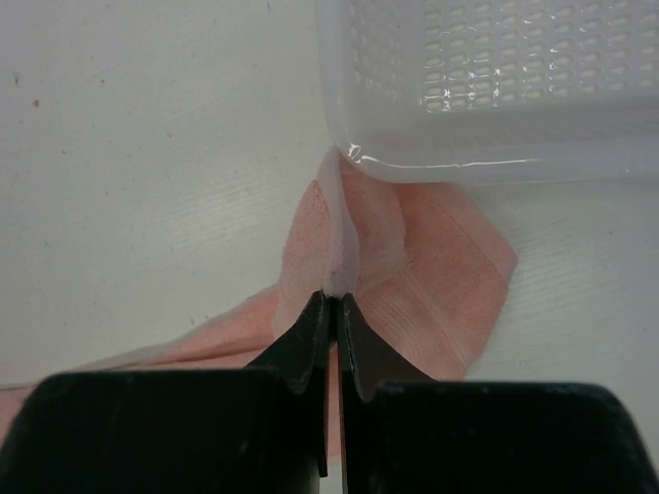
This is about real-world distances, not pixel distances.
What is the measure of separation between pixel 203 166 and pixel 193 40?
9.4cm

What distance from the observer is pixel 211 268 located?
1.109 ft

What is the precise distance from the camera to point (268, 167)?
0.31 meters

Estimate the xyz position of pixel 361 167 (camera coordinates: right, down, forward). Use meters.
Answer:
(0.011, -0.041, 0.192)

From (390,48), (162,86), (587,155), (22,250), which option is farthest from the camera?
(22,250)

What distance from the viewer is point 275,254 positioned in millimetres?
323

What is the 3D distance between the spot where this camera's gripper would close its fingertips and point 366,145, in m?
0.08

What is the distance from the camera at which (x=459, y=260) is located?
0.917ft

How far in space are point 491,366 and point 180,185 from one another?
0.928 feet

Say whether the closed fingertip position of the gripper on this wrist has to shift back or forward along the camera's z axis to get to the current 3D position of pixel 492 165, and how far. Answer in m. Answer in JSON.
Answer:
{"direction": "forward", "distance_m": 0.032}

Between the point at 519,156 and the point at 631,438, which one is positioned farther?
the point at 519,156

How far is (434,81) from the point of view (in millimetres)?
272

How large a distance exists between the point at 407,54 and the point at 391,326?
185 mm

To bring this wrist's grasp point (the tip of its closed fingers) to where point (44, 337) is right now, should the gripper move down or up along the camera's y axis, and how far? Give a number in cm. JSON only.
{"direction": "down", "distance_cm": 6.4}

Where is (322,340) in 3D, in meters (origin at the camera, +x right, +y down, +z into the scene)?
(-0.004, 0.021, 0.100)

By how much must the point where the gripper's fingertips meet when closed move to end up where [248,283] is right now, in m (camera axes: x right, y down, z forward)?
(-0.072, 0.007, 0.184)

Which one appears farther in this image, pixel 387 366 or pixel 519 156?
pixel 519 156

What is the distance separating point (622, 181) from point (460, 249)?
111 millimetres

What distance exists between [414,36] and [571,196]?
150 millimetres

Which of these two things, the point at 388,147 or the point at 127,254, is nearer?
the point at 388,147

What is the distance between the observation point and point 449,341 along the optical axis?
0.28 m

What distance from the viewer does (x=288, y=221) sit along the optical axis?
316 millimetres

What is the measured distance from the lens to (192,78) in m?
0.31

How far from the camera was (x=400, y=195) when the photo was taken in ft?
0.90

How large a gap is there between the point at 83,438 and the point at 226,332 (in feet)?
1.04

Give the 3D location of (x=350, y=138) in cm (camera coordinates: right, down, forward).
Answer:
(0.6, -5.4, 19.1)

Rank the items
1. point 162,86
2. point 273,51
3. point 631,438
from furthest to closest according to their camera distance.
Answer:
1. point 162,86
2. point 273,51
3. point 631,438
